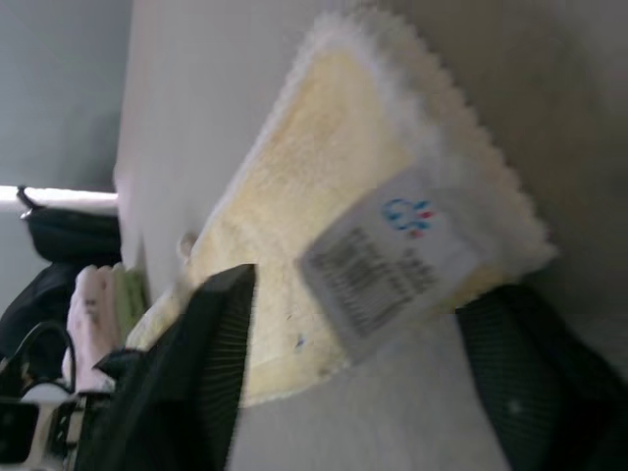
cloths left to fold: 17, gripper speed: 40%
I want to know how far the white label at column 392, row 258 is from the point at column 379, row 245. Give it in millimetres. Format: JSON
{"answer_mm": 4}
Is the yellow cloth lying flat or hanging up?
lying flat
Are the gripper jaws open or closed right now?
The gripper is open.
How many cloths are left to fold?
17 cloths
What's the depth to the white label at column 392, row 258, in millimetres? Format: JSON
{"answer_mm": 85}
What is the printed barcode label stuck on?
the yellow cloth with white edging
